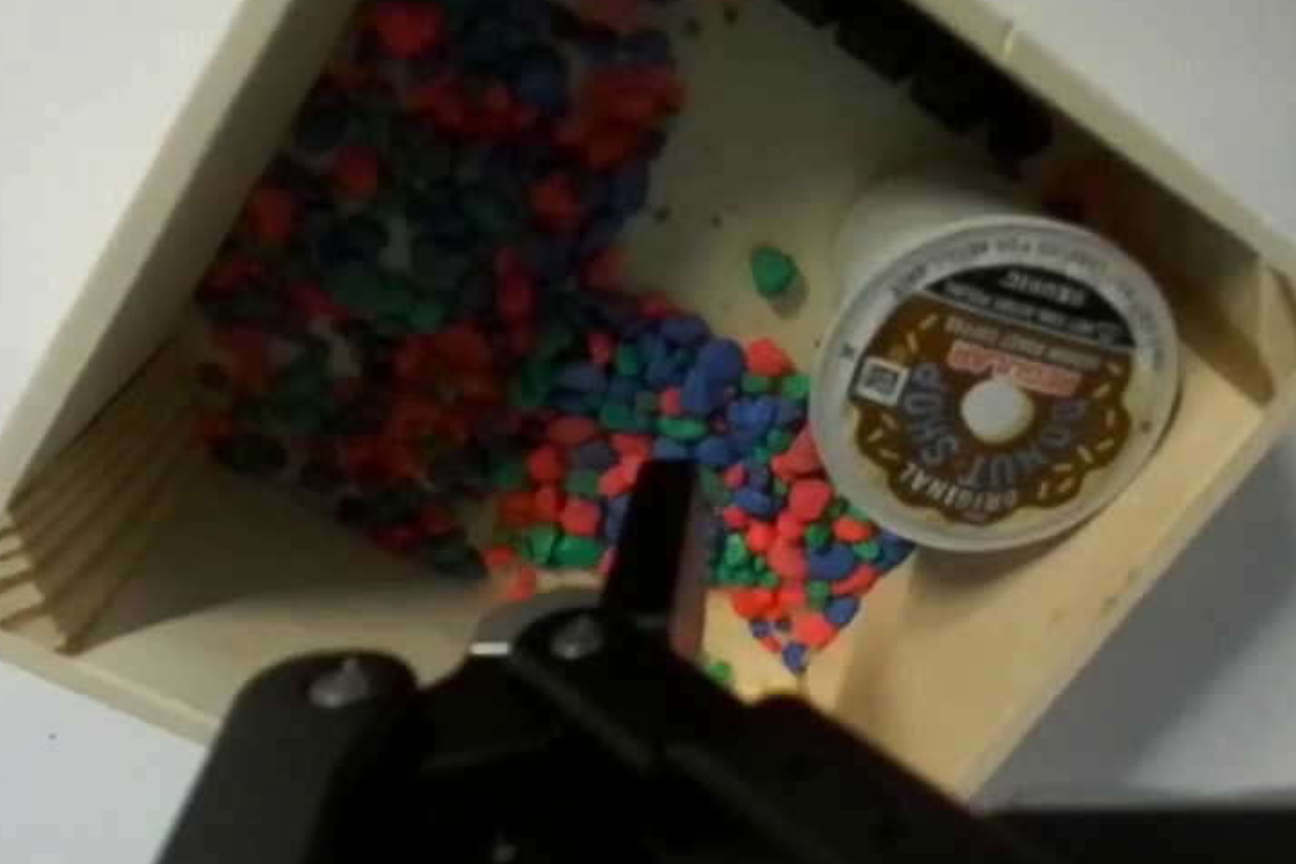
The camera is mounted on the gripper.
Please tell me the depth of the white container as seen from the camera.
17.5 centimeters
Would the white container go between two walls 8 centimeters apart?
yep
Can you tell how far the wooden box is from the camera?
18.4 centimeters
